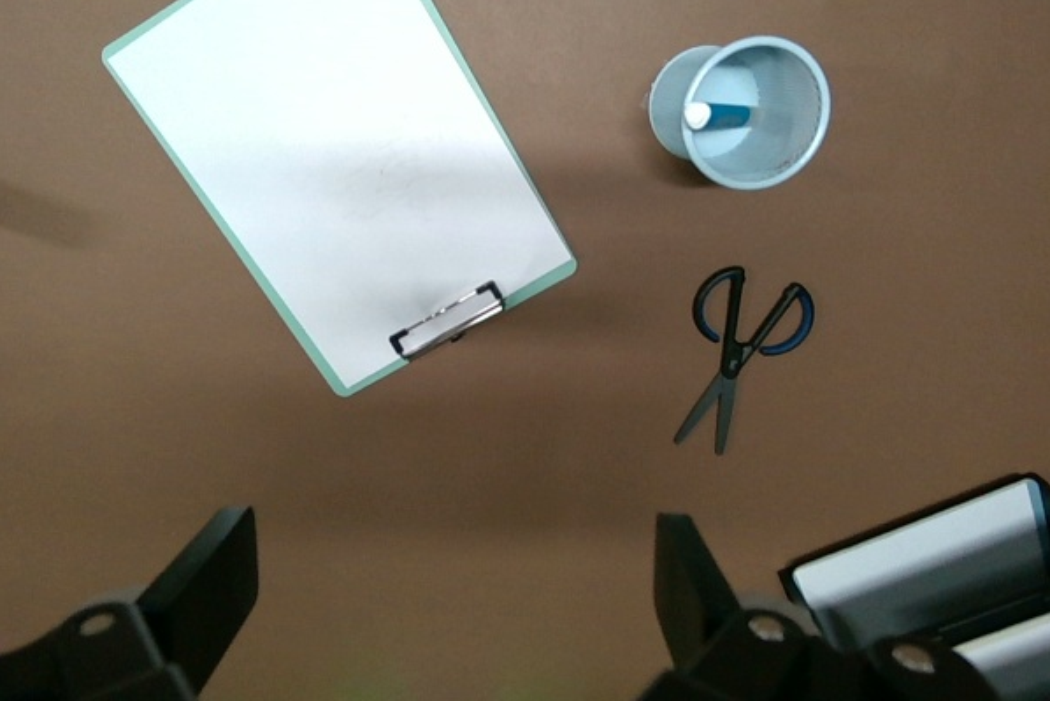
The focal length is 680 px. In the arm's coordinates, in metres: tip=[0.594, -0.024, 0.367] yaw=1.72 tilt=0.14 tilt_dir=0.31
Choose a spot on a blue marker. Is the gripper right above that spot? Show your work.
Blue marker: pixel (727, 118)
Going straight down, the gripper lands at: (475, 238)
Offset right in the image: about 0.159 m
Offset up in the image: about 0.089 m
Image right, in the arm's axes = (cos(yaw), sin(yaw)) = (cos(1.72), sin(1.72)) = (-0.149, 0.989)
Image up, in the arm's axes = (-sin(yaw), cos(yaw)) = (-0.989, -0.149)
Move = offset right * image right + offset up * image up = 0.159 * (-0.149, 0.989) + 0.089 * (-0.989, -0.149) = (-0.112, 0.144) m
Goal = tip + move = (0.594, -0.024) + (-0.112, 0.144) = (0.482, 0.120) m
Distance to move = sqrt((-0.112)^2 + 0.144^2) = 0.182 m
Lined up (within 0.02 m)? 0.182 >= 0.02, so no
